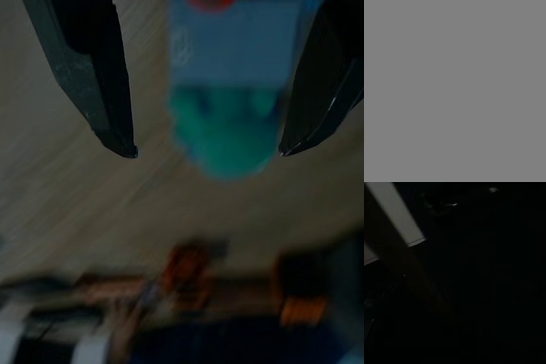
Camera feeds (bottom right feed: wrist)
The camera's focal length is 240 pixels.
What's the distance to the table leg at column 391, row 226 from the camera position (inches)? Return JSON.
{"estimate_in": 14.3}

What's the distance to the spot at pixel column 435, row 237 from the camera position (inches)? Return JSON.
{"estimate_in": 40.2}

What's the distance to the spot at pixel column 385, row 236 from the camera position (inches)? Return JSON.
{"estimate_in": 14.1}

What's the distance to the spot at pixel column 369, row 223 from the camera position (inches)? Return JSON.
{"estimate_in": 12.9}

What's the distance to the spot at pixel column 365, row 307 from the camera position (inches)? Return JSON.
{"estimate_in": 3.3}

